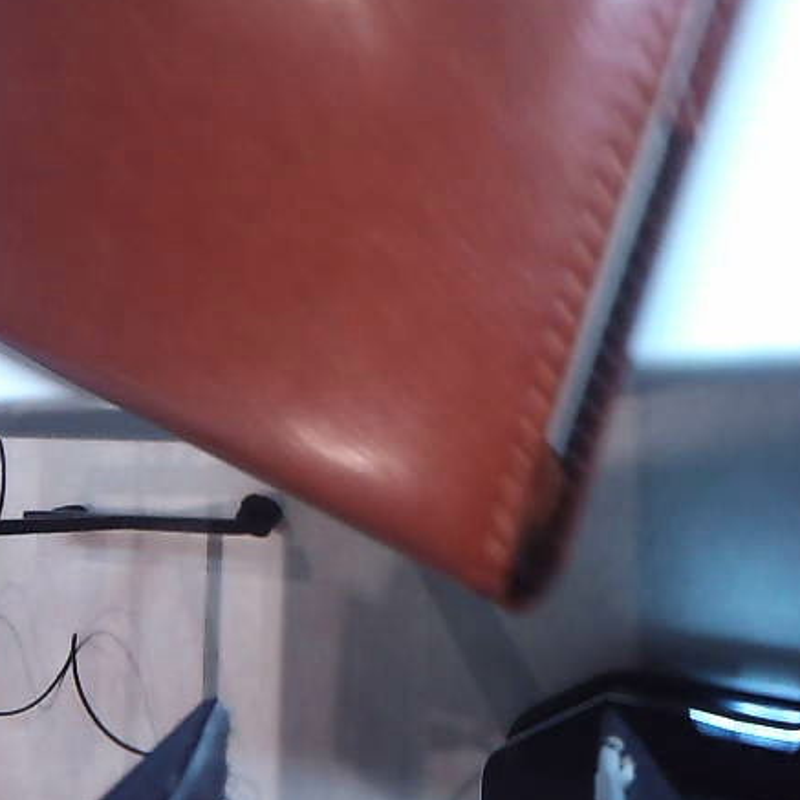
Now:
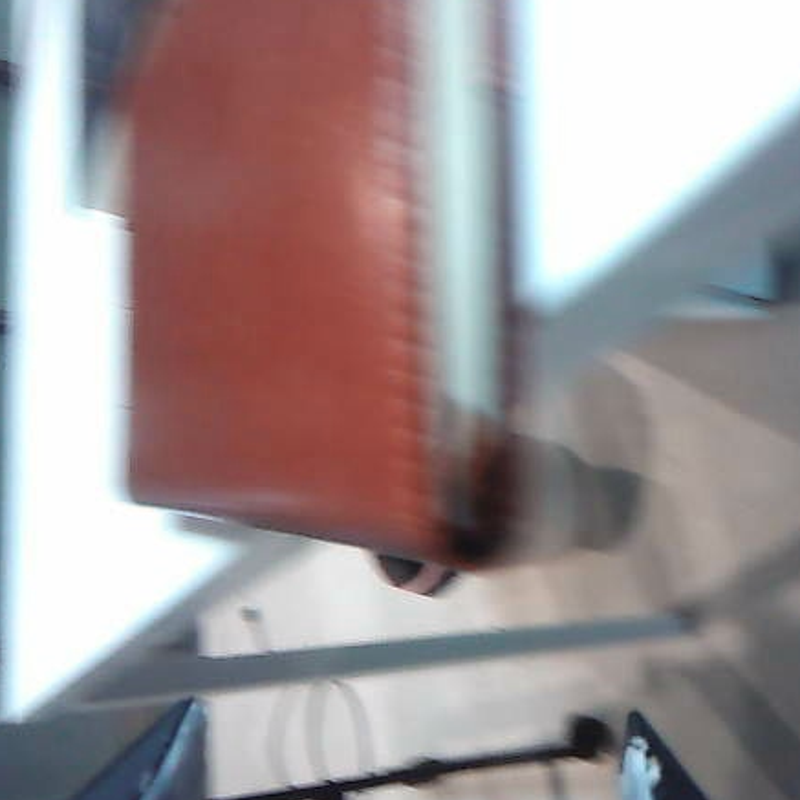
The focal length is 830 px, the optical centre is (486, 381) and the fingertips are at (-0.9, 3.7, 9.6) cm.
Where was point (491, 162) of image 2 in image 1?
[645, 202]
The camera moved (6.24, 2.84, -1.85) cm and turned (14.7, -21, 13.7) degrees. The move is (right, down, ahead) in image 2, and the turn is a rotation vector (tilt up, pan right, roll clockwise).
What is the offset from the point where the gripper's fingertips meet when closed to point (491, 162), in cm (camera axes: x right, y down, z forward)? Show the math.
Match in image 1: (645, 202)
Lens distortion: small
With the camera's turn undone = (645, 202) rotated by (-14.7, 21, -13.7) degrees = (960, 333)
Parallax in x = 960 - 491 = 469 px
Pixels from centre = 960 - 486 = 474 px
Depth = (focal length · move right - pixels from centre · move ahead) / parallax = (830 · 6.24 - 474 · (-1.85)) / 469 = (5179.2 - (-876.9)) / 469 = 6056.1 / 469 = 12.9 cm
Right of the camera = (x - centre x) · depth / focal length = (491 - 486) · 12.9 / 830 = 0.1 cm
Down from the camera = (y - centre y) · depth / focal length = (162 - 381) · 12.9 / 830 = -3.4 cm
From the fingertips = (right, down, depth) - fingertips = (0.1, -3.4, 12.9) - (-0.9, 3.7, 9.6) = (1.0, -7.1, 3.3) cm
Would the fingertips close on that exact spot? no
